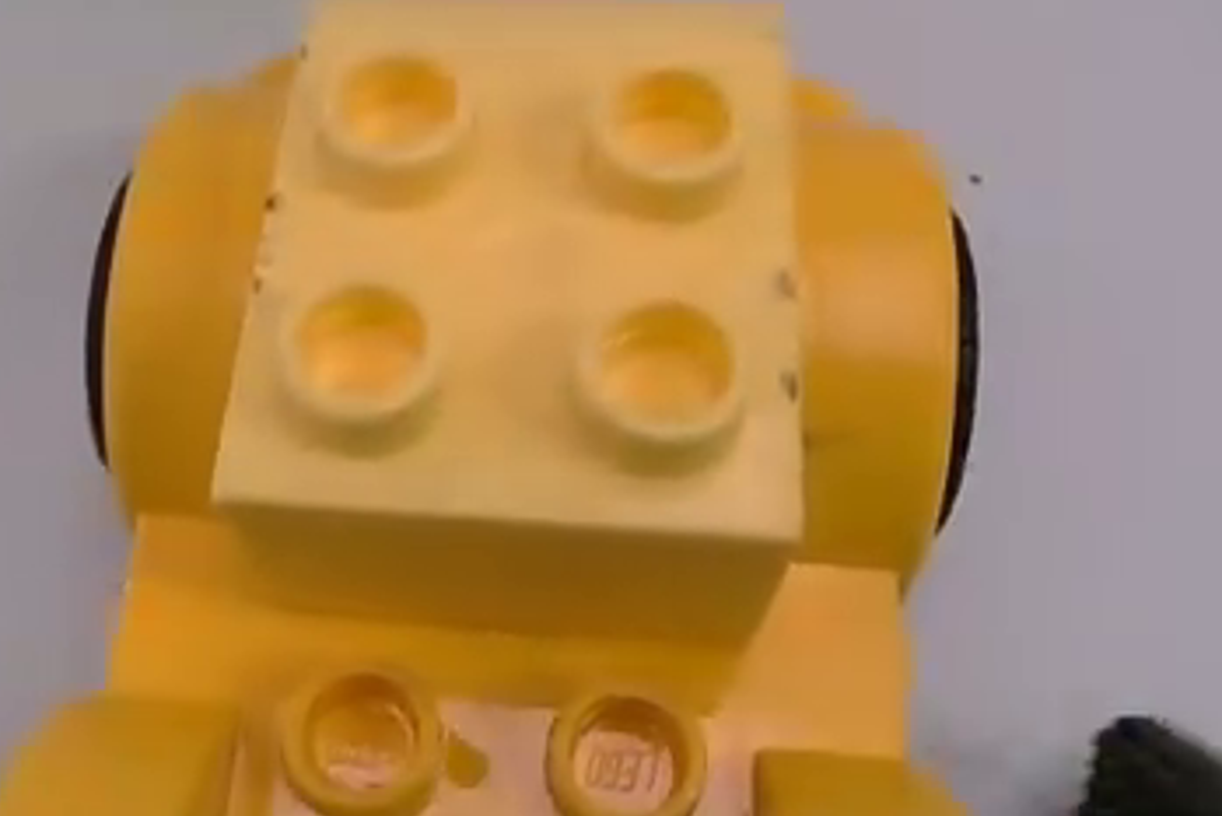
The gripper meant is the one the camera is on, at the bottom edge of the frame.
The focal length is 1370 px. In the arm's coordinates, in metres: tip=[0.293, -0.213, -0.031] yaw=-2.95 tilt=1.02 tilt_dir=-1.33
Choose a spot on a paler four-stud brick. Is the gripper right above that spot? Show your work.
Paler four-stud brick: pixel (519, 281)
Going straight down, the gripper lands at: (485, 807)
Gap right in the picture ≈ 0.004 m
Gap up in the picture ≈ 0.022 m
Picture right, in the arm's axes = (cos(yaw), sin(yaw)) = (cos(-2.95), sin(-2.95)) = (-0.982, -0.190)
Picture up, in the arm's axes = (-sin(yaw), cos(yaw)) = (0.190, -0.982)
Move = gap right × picture right + gap up × picture up = 0.004 × (-0.982, -0.190) + 0.022 × (0.190, -0.982) = (0.000, -0.022) m
Goal = tip + move = (0.293, -0.213) + (0.000, -0.022) = (0.293, -0.235) m
Distance to move = √(0.000² + (-0.022)²) = 0.022 m
Lined up (within 0.02 m)? 0.022 ≥ 0.02, so no
